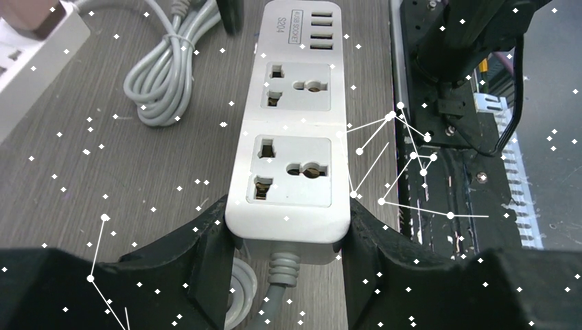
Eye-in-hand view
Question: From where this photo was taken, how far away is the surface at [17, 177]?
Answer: 25 centimetres

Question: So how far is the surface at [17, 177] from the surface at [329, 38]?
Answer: 28 centimetres

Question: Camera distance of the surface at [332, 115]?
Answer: 14 centimetres

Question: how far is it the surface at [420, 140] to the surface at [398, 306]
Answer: 26 centimetres

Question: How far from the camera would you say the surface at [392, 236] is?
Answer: 9 centimetres

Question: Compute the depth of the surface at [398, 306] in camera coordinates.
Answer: 6 centimetres

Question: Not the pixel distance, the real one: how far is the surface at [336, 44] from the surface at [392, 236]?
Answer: 12 centimetres

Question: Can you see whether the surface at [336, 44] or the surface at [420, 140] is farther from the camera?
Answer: the surface at [420, 140]

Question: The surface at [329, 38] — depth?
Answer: 17 centimetres

